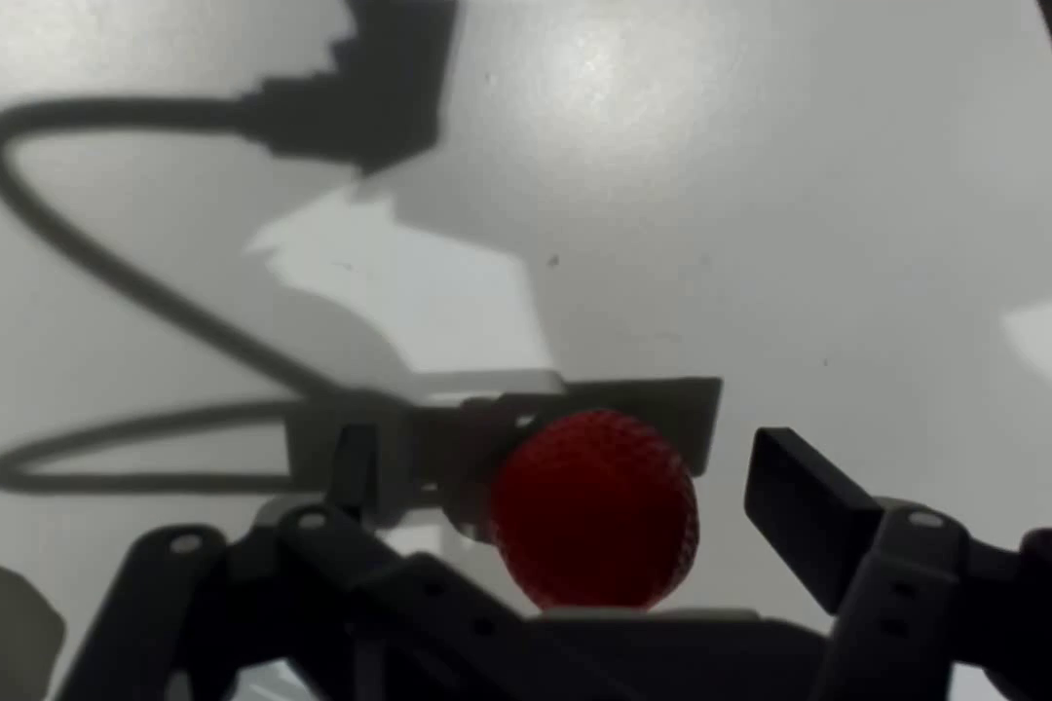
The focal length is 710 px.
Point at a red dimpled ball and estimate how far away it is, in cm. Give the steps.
Position in the image: (590, 490)
Edges: (490, 509), (695, 509)
Span in pixels = 695 - 490 = 205 px
Physical span ≈ 4.4 cm
Distance = focal length * physical span / span in pixels = 710 * 4.4 / 205 = 15.2 cm
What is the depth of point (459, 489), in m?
0.178
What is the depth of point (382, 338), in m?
0.161
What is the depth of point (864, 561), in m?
0.098
